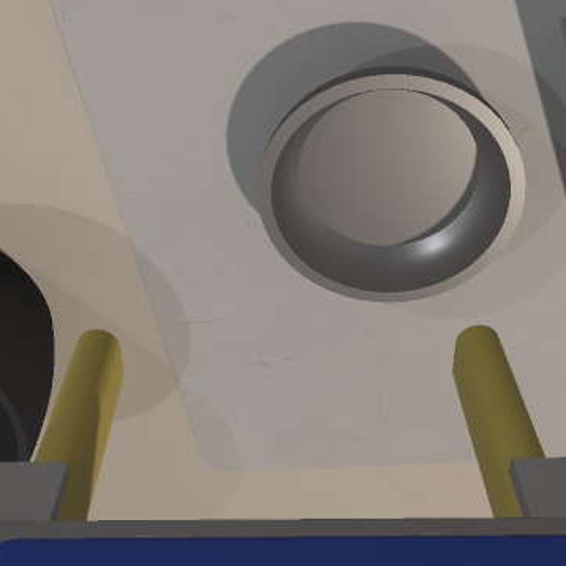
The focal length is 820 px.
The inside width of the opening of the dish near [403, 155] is 7 cm.
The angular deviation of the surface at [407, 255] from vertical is 44 degrees.
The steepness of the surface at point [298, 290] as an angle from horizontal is 0 degrees.
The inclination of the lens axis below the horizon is 52 degrees.
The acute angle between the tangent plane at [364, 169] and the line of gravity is 90 degrees.
